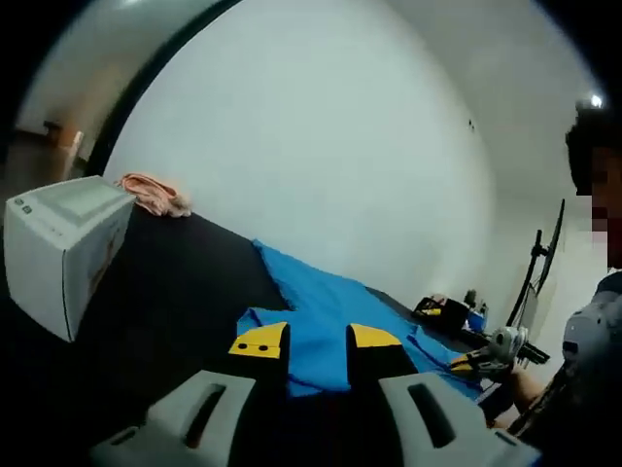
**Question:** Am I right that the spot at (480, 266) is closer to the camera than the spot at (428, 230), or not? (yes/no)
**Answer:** No.

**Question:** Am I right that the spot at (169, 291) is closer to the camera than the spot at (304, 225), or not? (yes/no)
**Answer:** Yes.

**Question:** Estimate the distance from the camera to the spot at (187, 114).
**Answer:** 48.2 cm.

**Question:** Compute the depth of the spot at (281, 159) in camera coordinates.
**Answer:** 64.8 cm.

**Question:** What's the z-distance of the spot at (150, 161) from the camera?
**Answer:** 46.9 cm.

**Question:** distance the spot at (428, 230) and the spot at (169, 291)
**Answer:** 114.9 cm.

